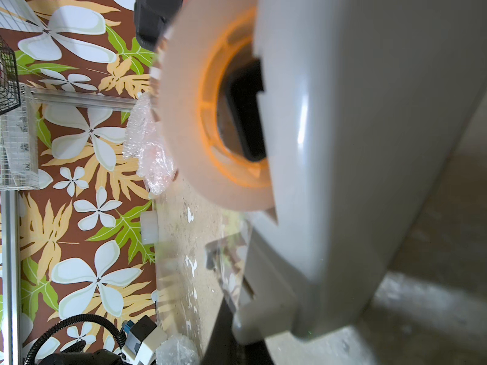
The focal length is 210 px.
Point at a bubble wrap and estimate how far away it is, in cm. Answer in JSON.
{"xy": [176, 351], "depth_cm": 26.0}
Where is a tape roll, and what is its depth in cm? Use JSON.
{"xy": [241, 186], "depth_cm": 5.1}
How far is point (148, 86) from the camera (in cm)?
70.7
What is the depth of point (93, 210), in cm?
74.2
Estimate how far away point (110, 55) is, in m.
0.530
